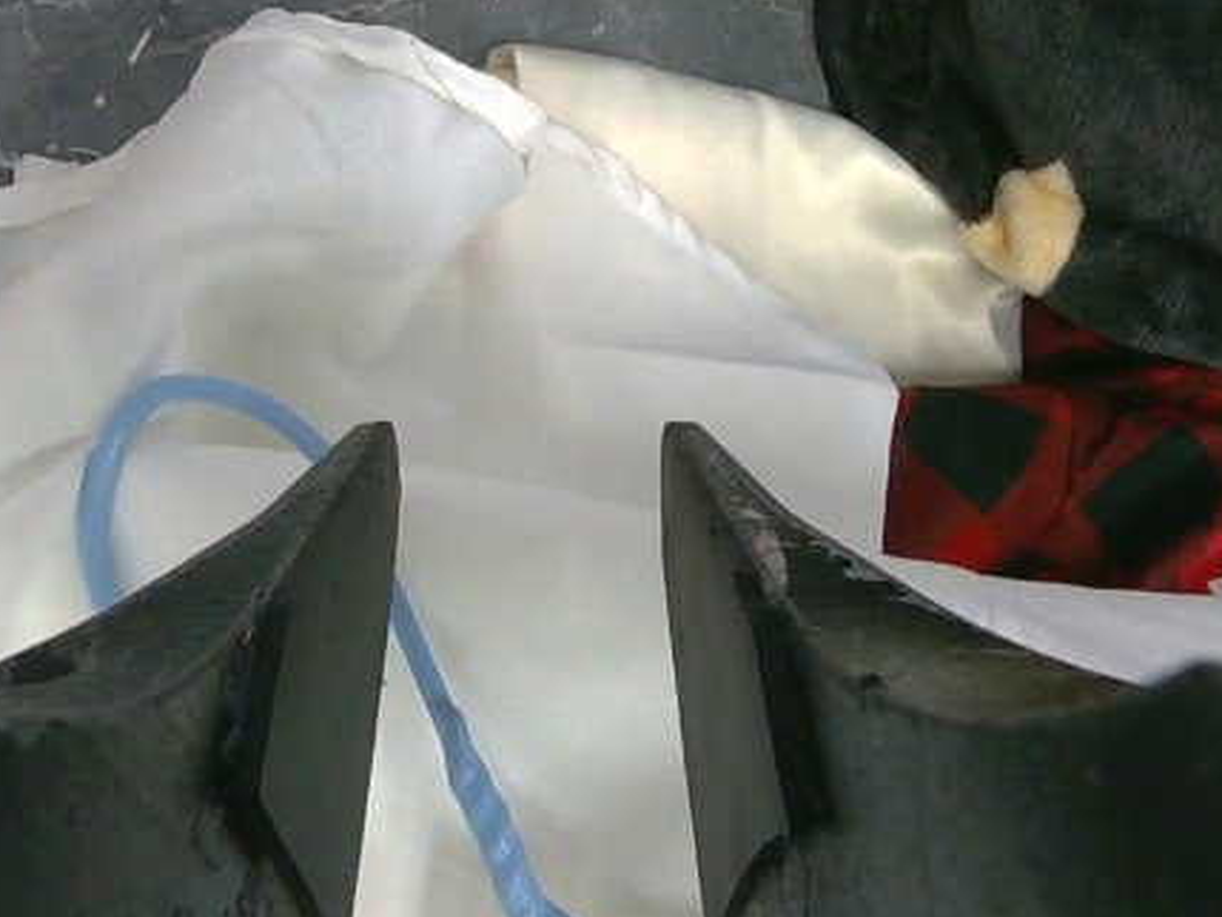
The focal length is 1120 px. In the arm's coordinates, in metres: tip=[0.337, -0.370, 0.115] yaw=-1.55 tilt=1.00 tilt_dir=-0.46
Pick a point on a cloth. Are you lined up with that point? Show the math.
Cloth: pixel (1109, 471)
Spot straight below the gripper: (325, 404)
Gap right in the picture ≈ 0.222 m
Gap up in the picture ≈ -0.035 m
Picture right, in the arm's axes = (cos(yaw), sin(yaw)) = (cos(-1.55), sin(-1.55)) = (0.021, -1.000)
Picture up, in the arm's axes = (-sin(yaw), cos(yaw)) = (1.000, 0.021)
Move = gap right × picture right + gap up × picture up = 0.222 × (0.021, -1.000) + (-0.035) × (1.000, 0.021) = (-0.030, -0.223) m
Target = tip + move = (0.337, -0.370) + (-0.030, -0.223) = (0.307, -0.593) m
Distance to move = √((-0.030)² + (-0.223)²) = 0.225 m
Lined up (within 0.02 m)? 0.225 ≥ 0.02, so no
